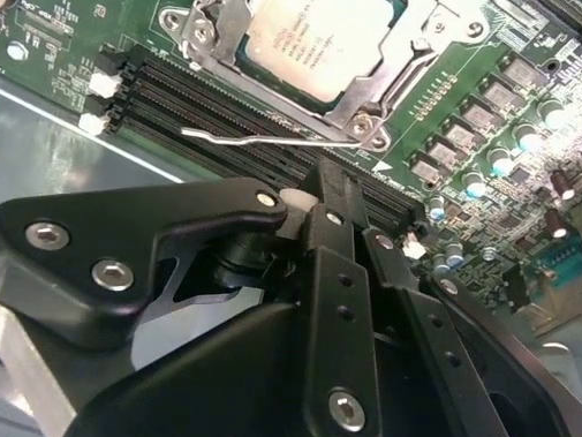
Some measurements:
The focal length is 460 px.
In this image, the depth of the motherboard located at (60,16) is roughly 17.6cm.
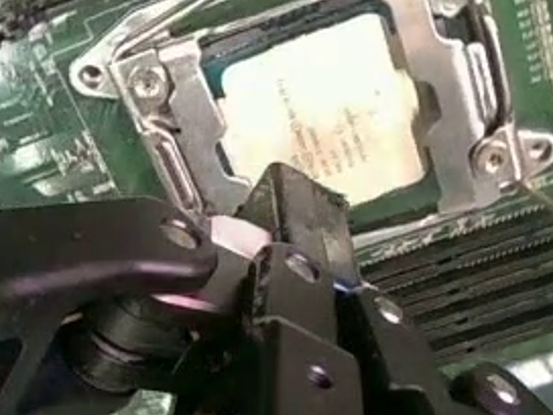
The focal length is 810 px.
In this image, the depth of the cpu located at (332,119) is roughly 18.8cm.
